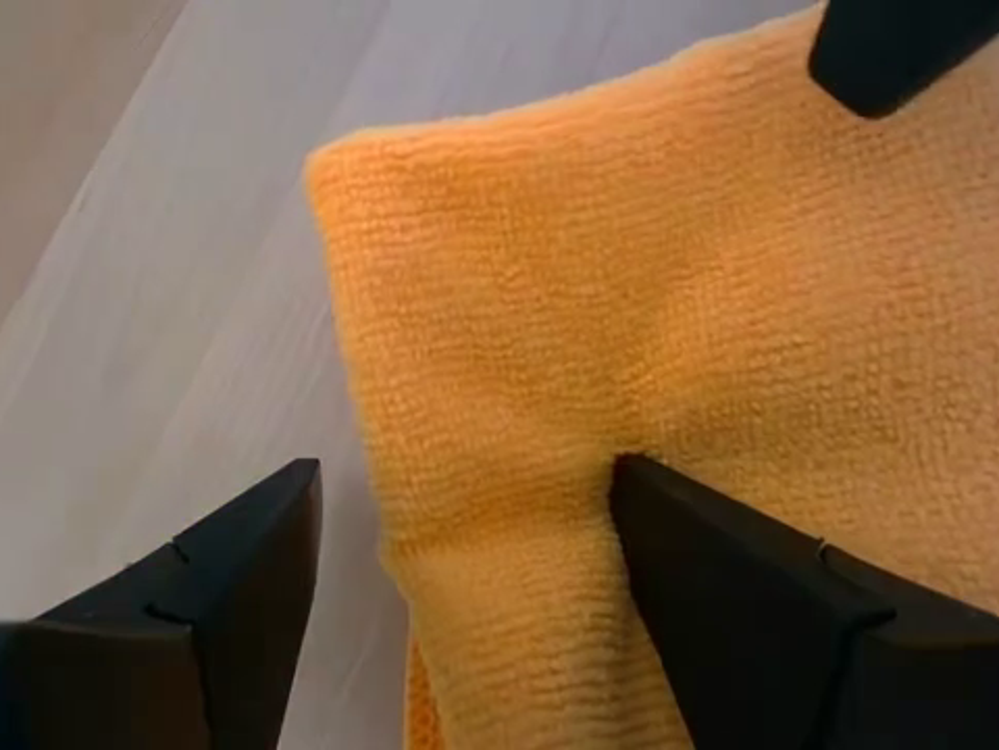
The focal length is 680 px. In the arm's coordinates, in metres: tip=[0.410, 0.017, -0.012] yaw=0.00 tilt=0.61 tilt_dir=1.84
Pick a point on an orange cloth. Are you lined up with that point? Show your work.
Orange cloth: at (648, 313)
Where the gripper would land, going straight down: (465, 498)
Gap right in the image ≈ 0.030 m
Gap up in the image ≈ 0.026 m
Image right, in the arm's axes = (cos(yaw), sin(yaw)) = (cos(0.00), sin(0.00)) = (1.000, 0.000)
Image up, in the arm's axes = (-sin(yaw), cos(yaw)) = (0.000, 1.000)
Move = gap right * image right + gap up * image up = 0.030 * (1.000, 0.000) + 0.026 * (0.000, 1.000) = (0.030, 0.026) m
Target = tip + move = (0.410, 0.017) + (0.030, 0.026) = (0.440, 0.043) m
Distance to move = sqrt(0.030^2 + 0.026^2) = 0.040 m
Lined up (within 0.02 m)? 0.040 >= 0.02, so no
